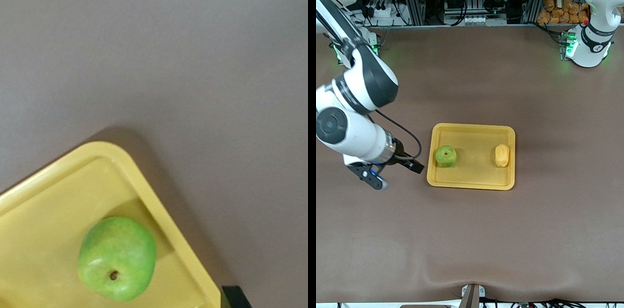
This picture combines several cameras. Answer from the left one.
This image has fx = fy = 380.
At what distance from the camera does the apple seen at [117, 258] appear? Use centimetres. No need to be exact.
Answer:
Looks like 36 cm.
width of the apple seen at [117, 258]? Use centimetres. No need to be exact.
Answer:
That'd be about 7 cm.
